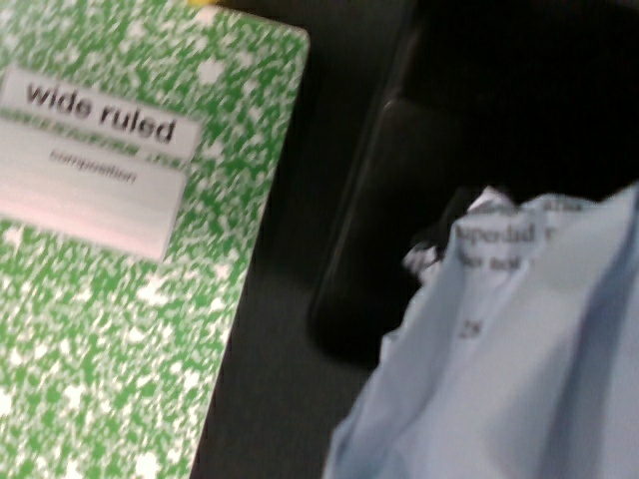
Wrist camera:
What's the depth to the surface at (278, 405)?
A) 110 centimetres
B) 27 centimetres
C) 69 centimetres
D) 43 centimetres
B) 27 centimetres
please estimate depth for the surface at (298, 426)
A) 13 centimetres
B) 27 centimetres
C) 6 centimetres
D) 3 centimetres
B) 27 centimetres
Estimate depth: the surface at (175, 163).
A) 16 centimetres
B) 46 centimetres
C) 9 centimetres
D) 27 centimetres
D) 27 centimetres
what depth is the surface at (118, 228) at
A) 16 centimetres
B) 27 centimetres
B) 27 centimetres
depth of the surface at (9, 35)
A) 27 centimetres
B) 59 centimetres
A) 27 centimetres
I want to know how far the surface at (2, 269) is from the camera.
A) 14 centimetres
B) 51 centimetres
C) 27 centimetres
C) 27 centimetres
